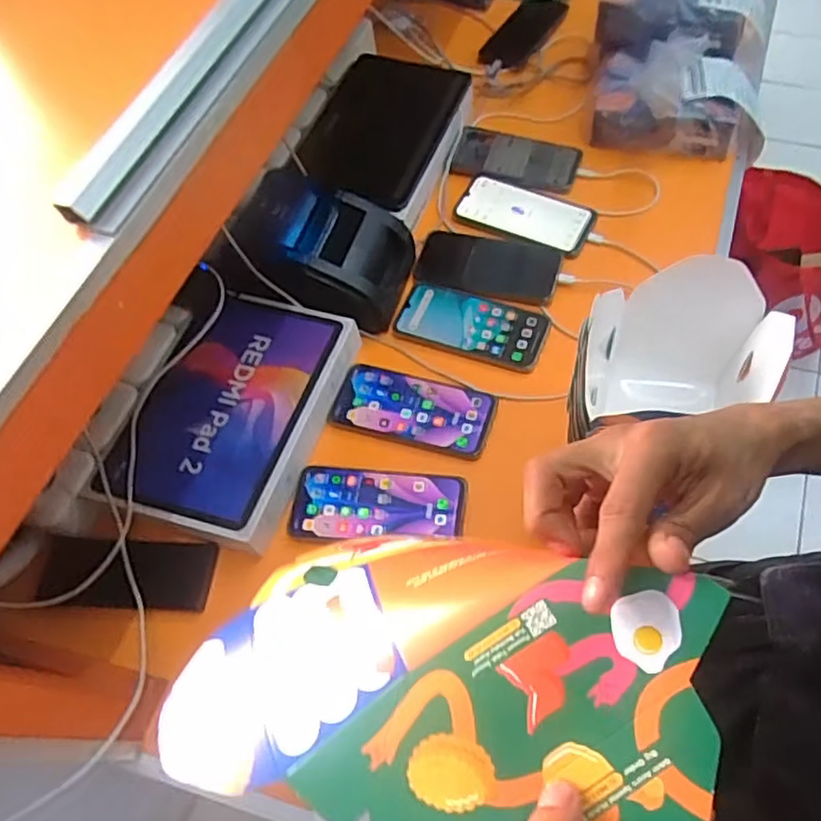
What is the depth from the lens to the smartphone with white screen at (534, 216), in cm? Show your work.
Edge pixels: (462, 194), (590, 235)
Real span across the line of sight ≈ 16.3 cm
Apparent span = √((590 - 462)² + (235 - 194)²) = 134 px
Focal length ≈ 630 px
Distance from the camera = focal length · real span / apparent span = 630 · 16.3 / 134 = 76.6 cm
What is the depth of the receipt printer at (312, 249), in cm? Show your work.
Edge pixels: (237, 213), (403, 290)
Real span across the line of sight ≈ 20.1 cm
Apparent span = √((403 - 237)² + (290 - 213)²) = 183 px
Distance from the camera = focal length · real span / apparent span = 630 · 20.1 / 183 = 69.2 cm
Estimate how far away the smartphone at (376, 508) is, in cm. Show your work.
Edge pixels: (292, 502), (463, 515)
Real span across the line of sight ≈ 16.8 cm
Apparent span = √((463 - 292)² + (515 - 502)²) = 171 px
Distance from the camera = focal length · real span / apparent span = 630 · 16.8 / 171 = 61.9 cm
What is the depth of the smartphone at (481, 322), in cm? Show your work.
Edge pixels: (402, 306), (541, 346)
Real span across the line of sight ≈ 16.3 cm
Apparent span = √((541 - 402)² + (346 - 306)²) = 145 px
Distance from the camera = focal length · real span / apparent span = 630 · 16.3 / 145 = 70.8 cm
